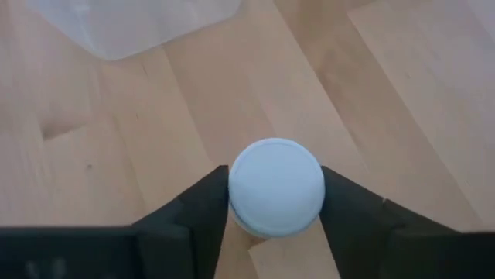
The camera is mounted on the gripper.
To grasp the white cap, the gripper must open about 0.035 meters.
